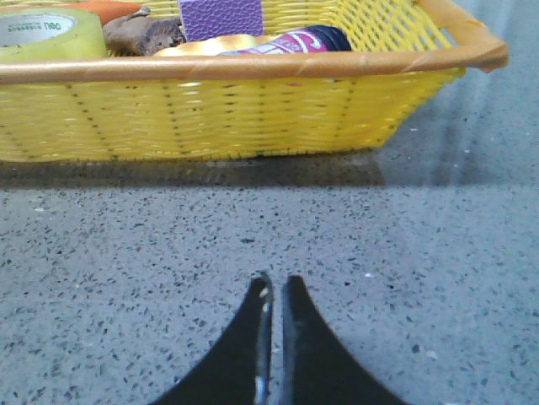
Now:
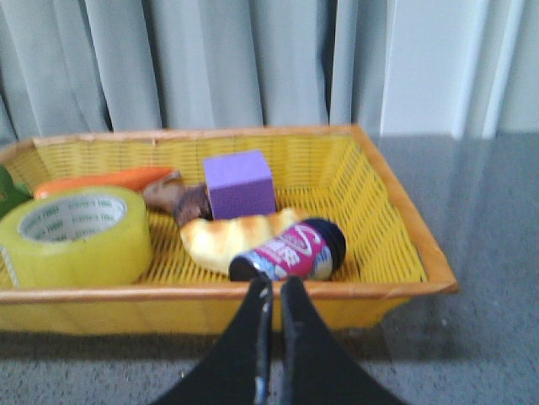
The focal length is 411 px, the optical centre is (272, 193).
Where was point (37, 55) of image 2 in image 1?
out of view
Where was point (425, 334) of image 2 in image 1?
[445, 161]
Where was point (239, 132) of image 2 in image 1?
out of view
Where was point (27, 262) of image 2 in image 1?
out of view
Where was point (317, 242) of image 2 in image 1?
[316, 47]
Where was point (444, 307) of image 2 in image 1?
[466, 137]
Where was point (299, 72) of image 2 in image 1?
out of view
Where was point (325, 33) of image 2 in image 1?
out of view
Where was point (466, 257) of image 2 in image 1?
[493, 93]
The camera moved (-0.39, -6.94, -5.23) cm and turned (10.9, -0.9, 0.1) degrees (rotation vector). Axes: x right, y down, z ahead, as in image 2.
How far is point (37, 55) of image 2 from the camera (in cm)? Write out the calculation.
Same point in image 1: out of view, so can't triangulate
Estimated depth ≈ 58.2 cm
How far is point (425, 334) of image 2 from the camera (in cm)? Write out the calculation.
Same point in image 1: (445, 161)
Lens distortion: small
Corrected for the turn = (445, 161) rotated by (-10.9, 0.9, -0.1) degrees = (453, 239)
Parallax in y = 239 − 334 = -95 px
Pixels from centre = 239 − 193 = 46 px
Depth = (focal length × move down − pixels from centre × move ahead) / parallax = (411 × (-6.94) − 46 × (-5.23)) / (-95) = (-2852.34 − (-240.58)) / (-95) = -2611.76 / (-95) = 27.5 cm
